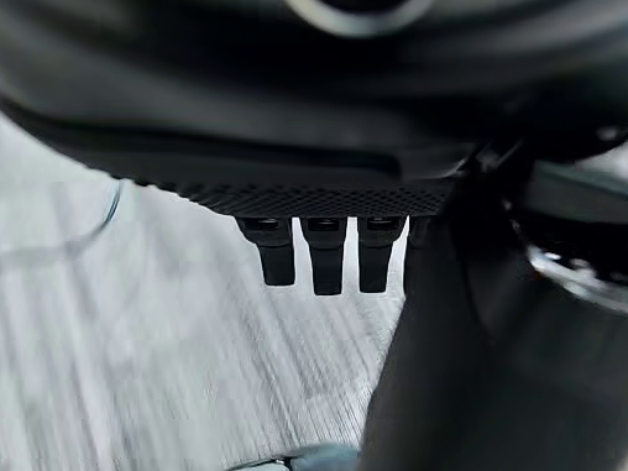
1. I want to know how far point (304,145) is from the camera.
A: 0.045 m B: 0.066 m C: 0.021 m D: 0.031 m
B
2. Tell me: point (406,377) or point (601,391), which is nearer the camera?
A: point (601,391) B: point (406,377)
A
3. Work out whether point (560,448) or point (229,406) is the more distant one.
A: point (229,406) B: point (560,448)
A
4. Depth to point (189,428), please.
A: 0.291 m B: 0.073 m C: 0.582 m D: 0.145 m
C
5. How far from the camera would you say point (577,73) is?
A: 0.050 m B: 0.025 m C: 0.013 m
A
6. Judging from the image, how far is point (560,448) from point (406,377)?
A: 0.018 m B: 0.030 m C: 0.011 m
B
